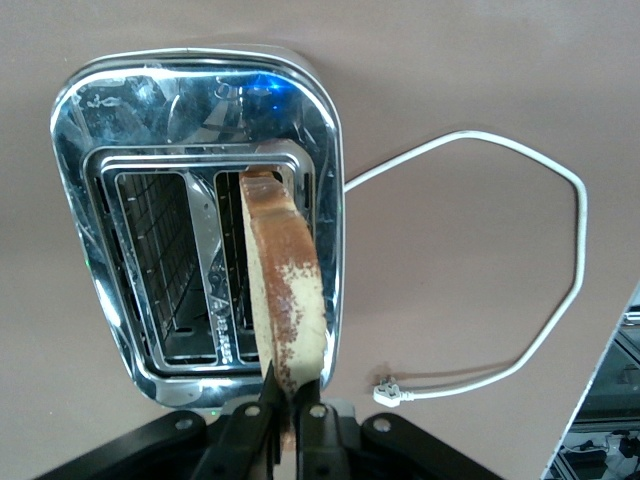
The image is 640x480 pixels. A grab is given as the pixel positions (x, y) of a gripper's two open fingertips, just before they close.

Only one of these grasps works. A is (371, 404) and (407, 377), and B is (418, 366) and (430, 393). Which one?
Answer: A

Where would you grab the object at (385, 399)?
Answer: [[389, 376], [402, 402]]

